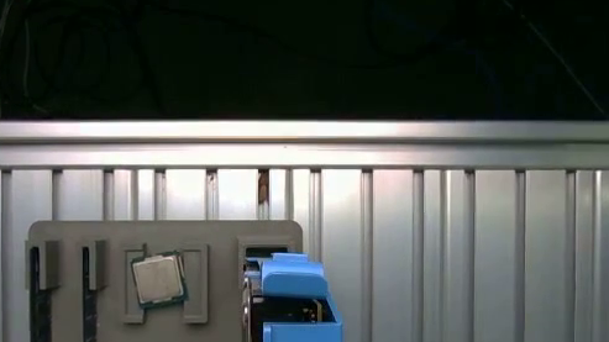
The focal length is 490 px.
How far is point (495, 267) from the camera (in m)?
0.38
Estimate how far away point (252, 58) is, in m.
1.18
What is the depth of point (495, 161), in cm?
37.2
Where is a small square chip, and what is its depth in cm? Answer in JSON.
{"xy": [157, 274], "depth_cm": 35.4}
